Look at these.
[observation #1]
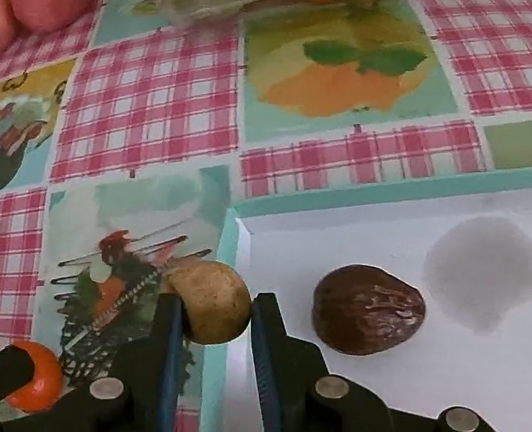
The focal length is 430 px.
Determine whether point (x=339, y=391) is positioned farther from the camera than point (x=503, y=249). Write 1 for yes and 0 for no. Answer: 0
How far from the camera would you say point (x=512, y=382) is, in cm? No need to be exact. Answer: 15 centimetres
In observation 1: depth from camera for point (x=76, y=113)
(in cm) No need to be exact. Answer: 26 centimetres
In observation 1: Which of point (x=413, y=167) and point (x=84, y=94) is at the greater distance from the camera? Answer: point (x=84, y=94)
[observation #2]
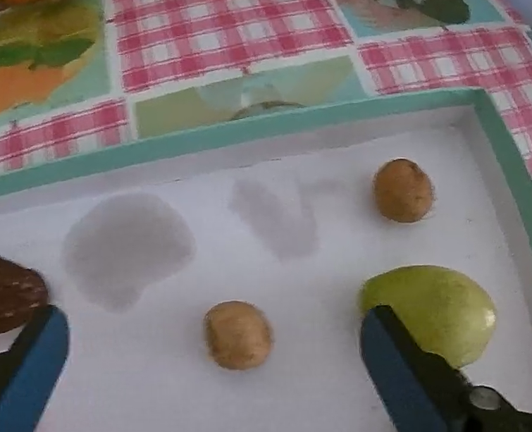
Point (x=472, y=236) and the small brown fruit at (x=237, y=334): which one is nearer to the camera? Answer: the small brown fruit at (x=237, y=334)
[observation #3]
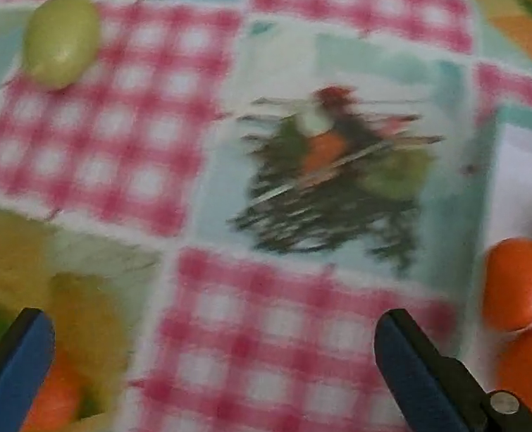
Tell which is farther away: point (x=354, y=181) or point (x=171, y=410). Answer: point (x=354, y=181)
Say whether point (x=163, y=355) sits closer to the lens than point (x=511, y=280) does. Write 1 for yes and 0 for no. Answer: 0
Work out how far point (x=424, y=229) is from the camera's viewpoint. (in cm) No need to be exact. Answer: 18 centimetres
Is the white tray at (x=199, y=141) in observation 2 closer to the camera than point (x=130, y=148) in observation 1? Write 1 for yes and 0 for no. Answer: 1
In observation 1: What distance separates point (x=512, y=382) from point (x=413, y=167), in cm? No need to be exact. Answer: 11 centimetres
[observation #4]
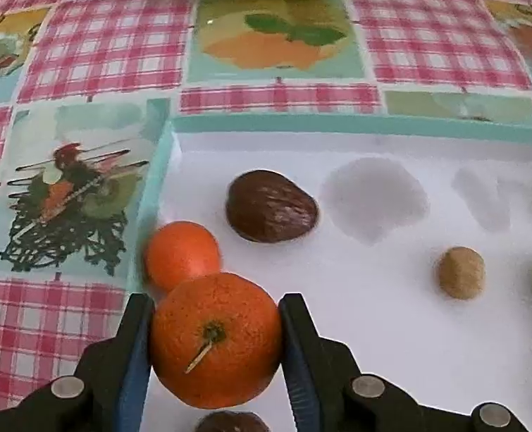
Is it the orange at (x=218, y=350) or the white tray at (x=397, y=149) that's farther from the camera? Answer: the white tray
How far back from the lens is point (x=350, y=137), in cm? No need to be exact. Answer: 23 centimetres
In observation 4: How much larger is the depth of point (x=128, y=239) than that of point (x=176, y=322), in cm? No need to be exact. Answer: 12 centimetres
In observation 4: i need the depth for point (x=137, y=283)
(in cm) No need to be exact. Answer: 19 centimetres
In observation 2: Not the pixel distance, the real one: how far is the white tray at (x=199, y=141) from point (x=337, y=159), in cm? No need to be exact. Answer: 6 centimetres
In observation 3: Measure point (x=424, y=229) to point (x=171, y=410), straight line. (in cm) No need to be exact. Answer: 13 centimetres
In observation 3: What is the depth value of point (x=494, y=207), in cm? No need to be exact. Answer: 18 centimetres
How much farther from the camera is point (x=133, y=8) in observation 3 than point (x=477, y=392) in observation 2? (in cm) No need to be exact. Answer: 14 centimetres
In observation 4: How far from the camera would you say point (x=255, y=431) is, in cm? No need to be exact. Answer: 16 centimetres
